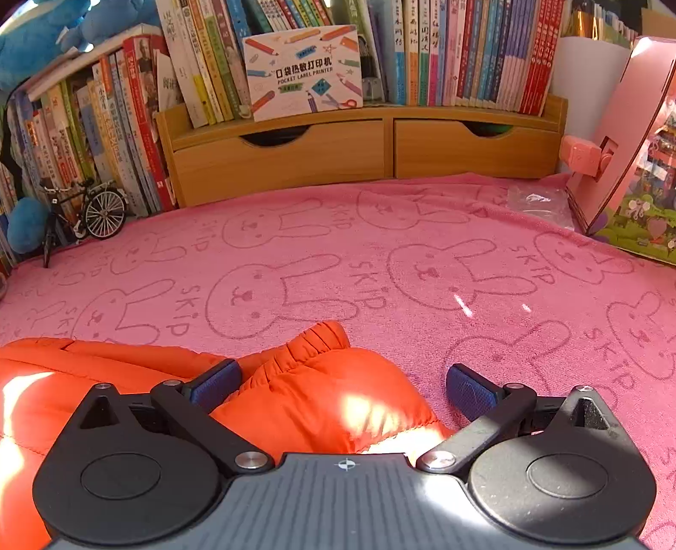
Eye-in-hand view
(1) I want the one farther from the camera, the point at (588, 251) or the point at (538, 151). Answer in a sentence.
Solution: Given the point at (588, 251) and the point at (538, 151), the farther one from the lens is the point at (538, 151).
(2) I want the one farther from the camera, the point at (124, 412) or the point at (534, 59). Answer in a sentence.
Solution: Given the point at (124, 412) and the point at (534, 59), the farther one from the lens is the point at (534, 59).
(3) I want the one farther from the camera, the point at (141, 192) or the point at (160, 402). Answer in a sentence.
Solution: Given the point at (141, 192) and the point at (160, 402), the farther one from the lens is the point at (141, 192).
